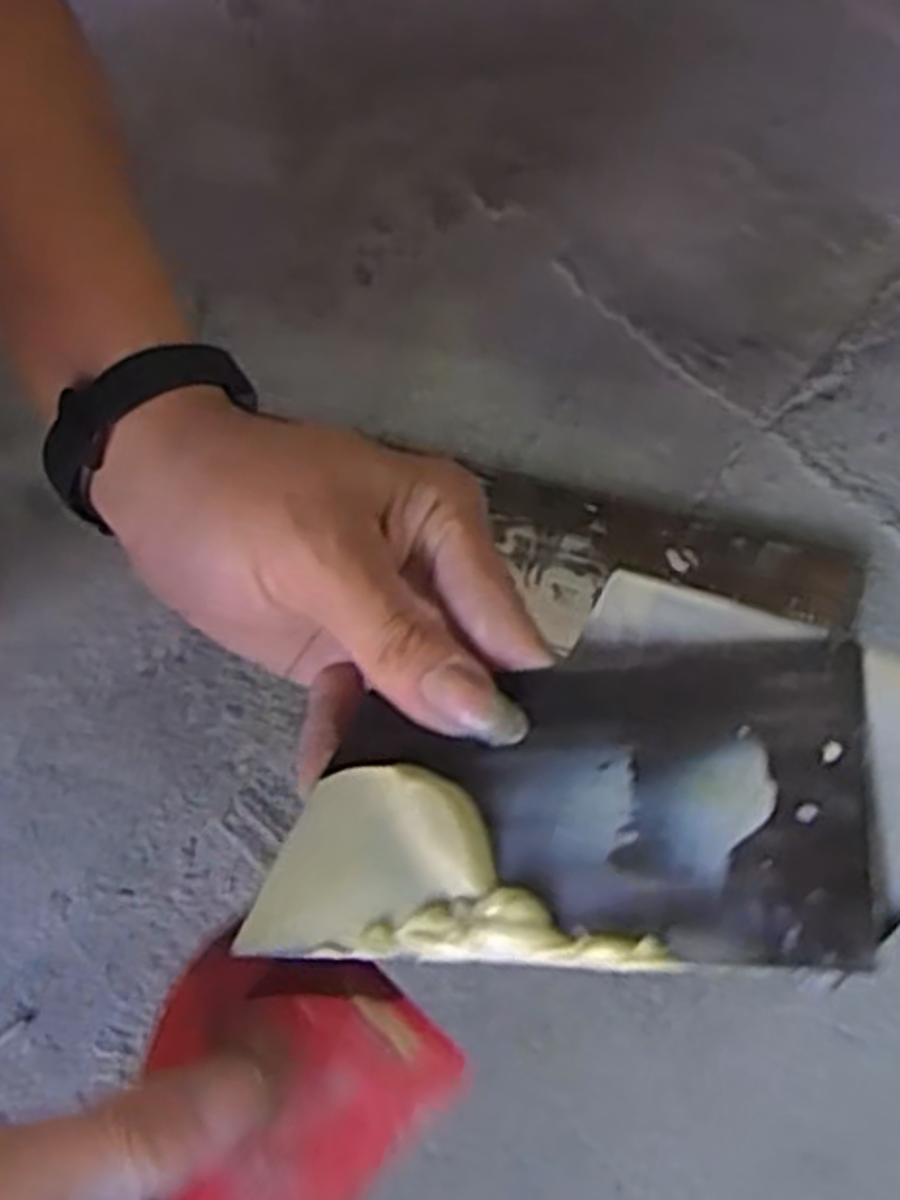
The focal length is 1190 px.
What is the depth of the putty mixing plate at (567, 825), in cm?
27.5
